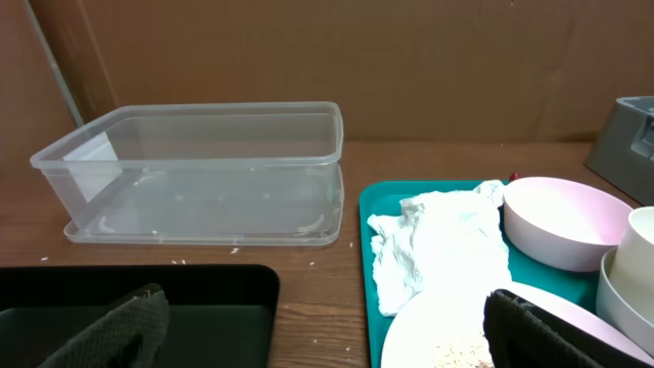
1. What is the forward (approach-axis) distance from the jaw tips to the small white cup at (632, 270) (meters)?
roughly 0.119 meters
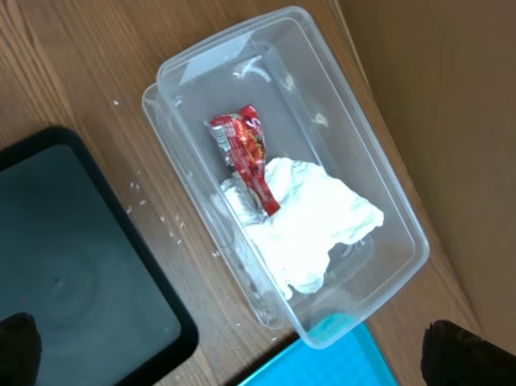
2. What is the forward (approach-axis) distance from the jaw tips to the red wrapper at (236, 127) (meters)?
roughly 0.384 meters
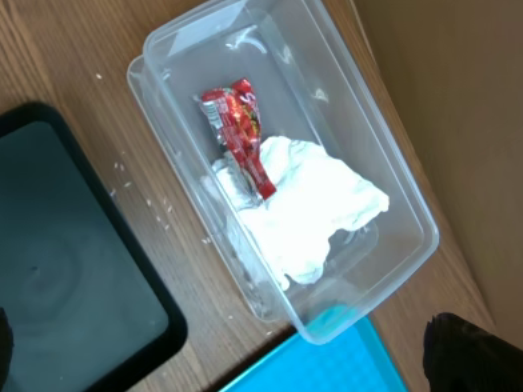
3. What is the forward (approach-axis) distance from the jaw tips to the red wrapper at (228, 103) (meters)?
roughly 0.387 meters
